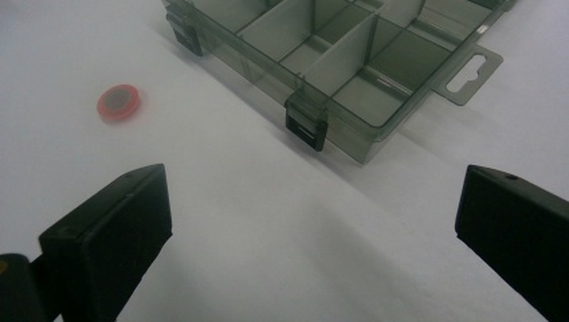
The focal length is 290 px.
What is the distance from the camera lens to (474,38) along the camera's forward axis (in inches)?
6.04

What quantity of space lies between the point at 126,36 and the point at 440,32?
0.796 feet

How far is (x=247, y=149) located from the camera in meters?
0.179

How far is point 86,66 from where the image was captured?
0.225 metres

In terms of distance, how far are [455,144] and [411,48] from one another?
0.199 ft

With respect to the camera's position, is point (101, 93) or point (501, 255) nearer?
point (501, 255)

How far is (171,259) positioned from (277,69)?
0.115 meters

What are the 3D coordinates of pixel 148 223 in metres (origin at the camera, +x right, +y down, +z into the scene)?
(-0.035, 0.016, 0.076)

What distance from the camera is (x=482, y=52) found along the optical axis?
15.3 cm

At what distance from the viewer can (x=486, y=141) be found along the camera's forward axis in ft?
0.551

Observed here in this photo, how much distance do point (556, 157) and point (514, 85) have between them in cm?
5.2

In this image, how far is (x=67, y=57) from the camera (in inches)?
9.11

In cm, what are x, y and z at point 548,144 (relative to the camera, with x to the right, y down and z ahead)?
(15.1, -1.0, 16.4)

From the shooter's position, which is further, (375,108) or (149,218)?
(375,108)

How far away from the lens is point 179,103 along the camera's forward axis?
7.88 inches

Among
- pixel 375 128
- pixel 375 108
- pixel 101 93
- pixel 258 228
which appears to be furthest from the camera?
pixel 101 93

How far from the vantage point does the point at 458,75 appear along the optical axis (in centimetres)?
15.4

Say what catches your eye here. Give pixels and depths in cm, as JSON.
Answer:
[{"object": "box", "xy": [336, 63], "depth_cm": 16.6}, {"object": "disc", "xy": [120, 102], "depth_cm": 19.6}]
